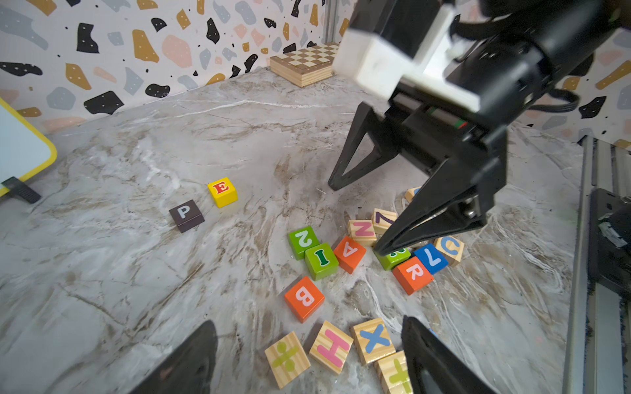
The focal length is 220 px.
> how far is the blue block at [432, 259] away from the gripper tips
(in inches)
Approximately 8.5 in.
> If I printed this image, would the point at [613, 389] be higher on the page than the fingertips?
No.
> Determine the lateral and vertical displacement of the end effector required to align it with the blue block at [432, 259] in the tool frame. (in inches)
5.5 in to the right and 3.2 in down.
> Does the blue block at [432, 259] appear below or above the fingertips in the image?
Above.
